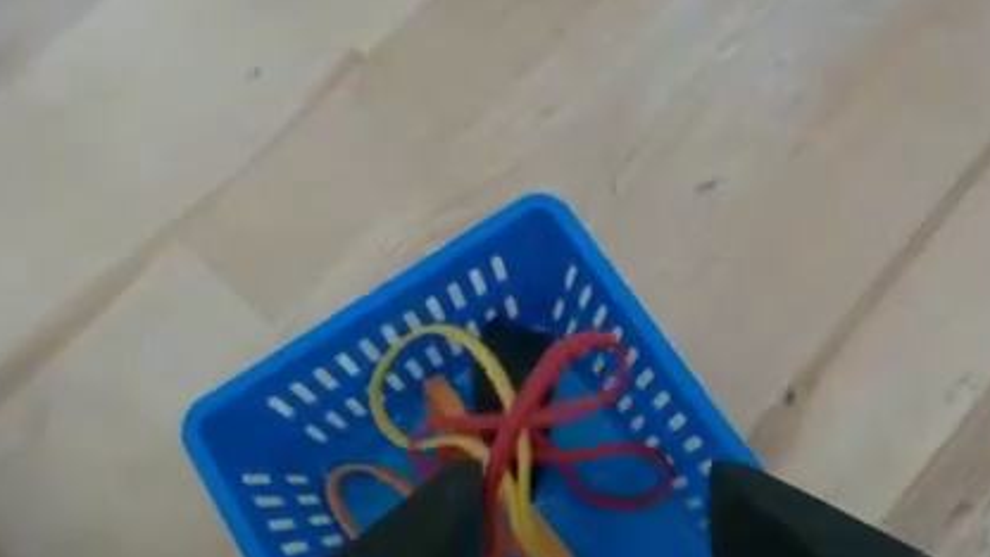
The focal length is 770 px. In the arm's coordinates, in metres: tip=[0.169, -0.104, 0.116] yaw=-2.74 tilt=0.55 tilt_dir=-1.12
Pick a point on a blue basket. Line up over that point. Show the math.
Blue basket: pixel (320, 424)
Spot straight below the gripper: (574, 496)
Error right in the image ≈ -0.075 m
Error up in the image ≈ 0.020 m
Image right, in the arm's axes = (cos(yaw), sin(yaw)) = (cos(-2.74), sin(-2.74)) = (-0.920, -0.391)
Image up, in the arm's axes = (-sin(yaw), cos(yaw)) = (0.391, -0.920)
Move = error right * image right + error up * image up = -0.075 * (-0.920, -0.391) + 0.020 * (0.391, -0.920) = (0.077, 0.011) m
New position = tip + move = (0.169, -0.104) + (0.077, 0.011) = (0.246, -0.093) m
Distance to move = sqrt(0.077^2 + 0.011^2) = 0.078 m
Already lined up (within 0.02 m)? 0.078 >= 0.02, so no
